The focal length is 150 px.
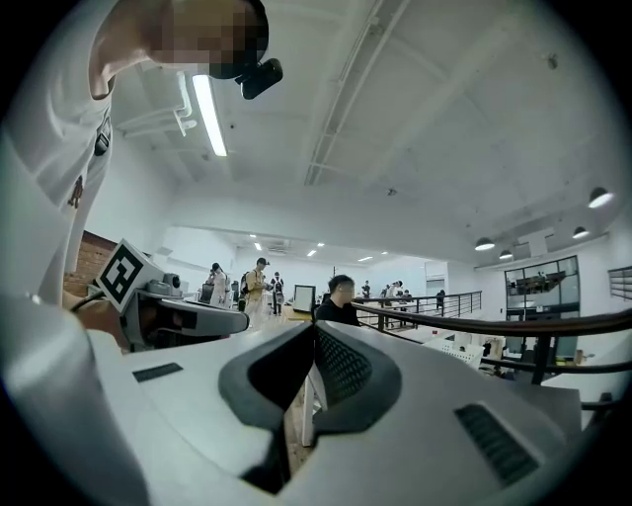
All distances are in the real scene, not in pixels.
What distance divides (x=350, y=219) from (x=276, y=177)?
1.885 metres

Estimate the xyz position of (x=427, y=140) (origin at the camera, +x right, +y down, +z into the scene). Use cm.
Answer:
(181.6, -178.7, 175.9)

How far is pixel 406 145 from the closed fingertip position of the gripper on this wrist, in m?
2.992

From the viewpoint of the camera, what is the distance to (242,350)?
0.062 metres

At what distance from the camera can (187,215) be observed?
2505 mm

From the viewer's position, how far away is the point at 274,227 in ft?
9.328

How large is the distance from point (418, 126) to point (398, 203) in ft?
6.781

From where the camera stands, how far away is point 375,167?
2.600 meters

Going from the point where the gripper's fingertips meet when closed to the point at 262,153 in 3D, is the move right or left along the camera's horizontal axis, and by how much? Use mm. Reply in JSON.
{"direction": "left", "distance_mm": 991}

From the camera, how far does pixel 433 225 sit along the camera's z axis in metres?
3.637

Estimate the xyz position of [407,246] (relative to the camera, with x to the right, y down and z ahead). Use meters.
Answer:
(2.317, -0.079, 3.430)

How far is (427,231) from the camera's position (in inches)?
140.80

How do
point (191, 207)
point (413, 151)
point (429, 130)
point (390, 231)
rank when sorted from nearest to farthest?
1. point (429, 130)
2. point (413, 151)
3. point (191, 207)
4. point (390, 231)

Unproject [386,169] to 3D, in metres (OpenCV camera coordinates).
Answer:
(1.392, -1.591, 2.569)

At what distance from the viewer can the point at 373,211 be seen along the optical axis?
3319 mm

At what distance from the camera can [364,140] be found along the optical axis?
208.2 cm

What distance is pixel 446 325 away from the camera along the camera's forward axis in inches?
29.07

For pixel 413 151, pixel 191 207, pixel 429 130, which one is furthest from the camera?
pixel 191 207

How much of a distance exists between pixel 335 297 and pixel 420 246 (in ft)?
11.397

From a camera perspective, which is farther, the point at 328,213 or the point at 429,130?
the point at 328,213

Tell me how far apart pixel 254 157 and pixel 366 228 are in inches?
109.42

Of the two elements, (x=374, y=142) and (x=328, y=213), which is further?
(x=328, y=213)

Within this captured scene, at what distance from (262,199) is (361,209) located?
87.01 inches

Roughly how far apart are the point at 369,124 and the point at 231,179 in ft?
9.340

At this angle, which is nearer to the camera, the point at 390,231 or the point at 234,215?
the point at 234,215

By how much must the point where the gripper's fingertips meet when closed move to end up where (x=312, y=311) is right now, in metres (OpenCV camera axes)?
(-0.053, 0.911, 2.089)

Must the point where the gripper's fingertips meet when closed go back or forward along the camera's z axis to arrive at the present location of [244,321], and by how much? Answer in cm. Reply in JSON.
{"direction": "forward", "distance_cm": 5.2}
